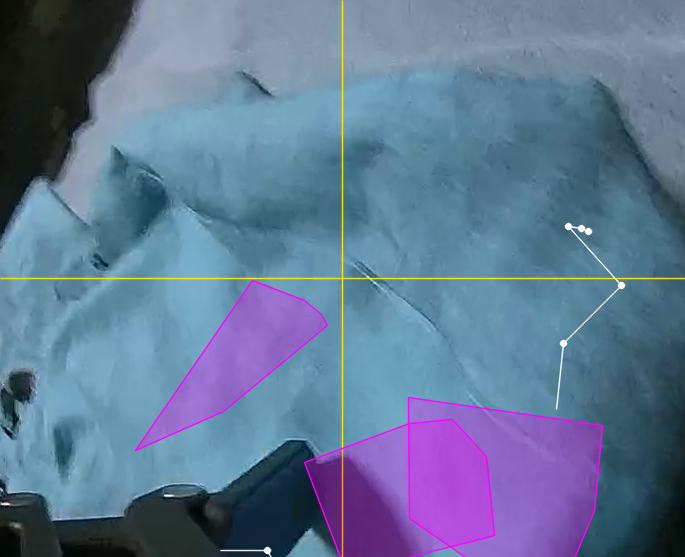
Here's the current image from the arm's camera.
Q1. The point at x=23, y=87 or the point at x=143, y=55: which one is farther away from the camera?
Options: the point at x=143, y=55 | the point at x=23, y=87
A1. the point at x=23, y=87

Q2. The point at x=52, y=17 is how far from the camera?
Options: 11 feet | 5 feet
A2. 5 feet

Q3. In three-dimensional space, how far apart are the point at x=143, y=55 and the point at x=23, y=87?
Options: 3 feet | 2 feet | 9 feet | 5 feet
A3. 3 feet

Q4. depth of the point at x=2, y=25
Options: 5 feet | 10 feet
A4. 5 feet

